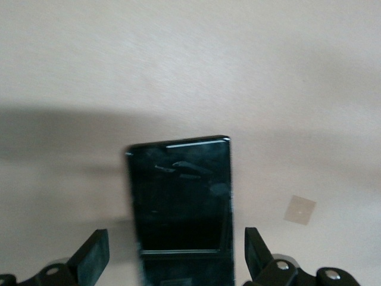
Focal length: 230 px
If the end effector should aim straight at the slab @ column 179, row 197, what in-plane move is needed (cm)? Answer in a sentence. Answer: To line the gripper up with the slab @ column 179, row 197, it should move 0.1 centimetres to the right and 2.6 centimetres up.
